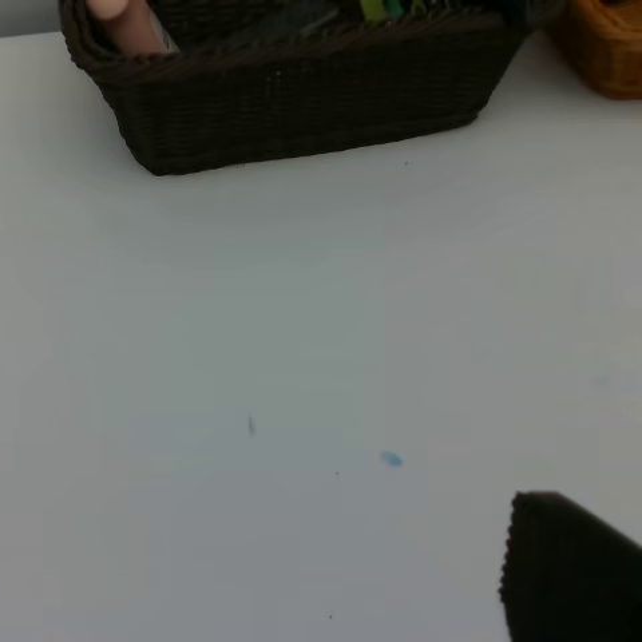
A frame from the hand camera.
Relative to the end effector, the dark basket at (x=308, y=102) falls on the right.
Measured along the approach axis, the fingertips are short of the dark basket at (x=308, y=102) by 0.418 meters.
